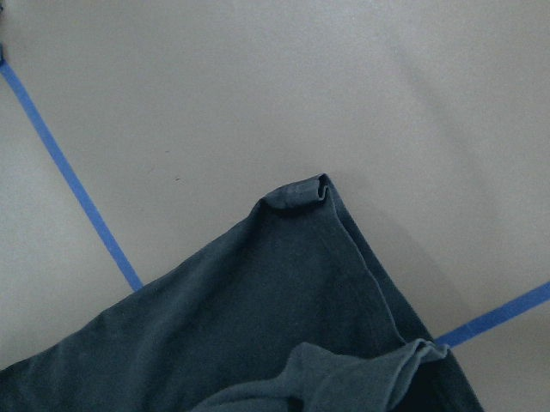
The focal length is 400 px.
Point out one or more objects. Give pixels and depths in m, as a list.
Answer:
- shirt (284, 317): 0.265 m

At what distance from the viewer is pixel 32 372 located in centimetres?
31.7

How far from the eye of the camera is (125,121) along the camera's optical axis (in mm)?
287

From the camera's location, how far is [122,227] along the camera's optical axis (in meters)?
0.295

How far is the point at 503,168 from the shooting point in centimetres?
23.3

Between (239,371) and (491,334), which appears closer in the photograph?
(491,334)

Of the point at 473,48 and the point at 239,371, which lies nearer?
the point at 473,48

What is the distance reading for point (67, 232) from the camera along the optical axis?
30.7cm

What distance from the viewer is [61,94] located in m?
0.298

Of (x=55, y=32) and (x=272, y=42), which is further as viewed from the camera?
(x=55, y=32)

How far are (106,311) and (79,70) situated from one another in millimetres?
180

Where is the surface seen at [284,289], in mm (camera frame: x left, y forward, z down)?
(-6, 264, 57)

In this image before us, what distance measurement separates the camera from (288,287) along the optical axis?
0.862 feet

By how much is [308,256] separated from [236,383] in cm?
10.3

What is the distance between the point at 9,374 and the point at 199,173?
0.765 feet

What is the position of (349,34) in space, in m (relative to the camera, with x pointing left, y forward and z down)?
(-0.046, 0.247, -0.106)

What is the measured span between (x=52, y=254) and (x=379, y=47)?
0.927ft

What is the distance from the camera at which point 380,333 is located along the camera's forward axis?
24.8 cm
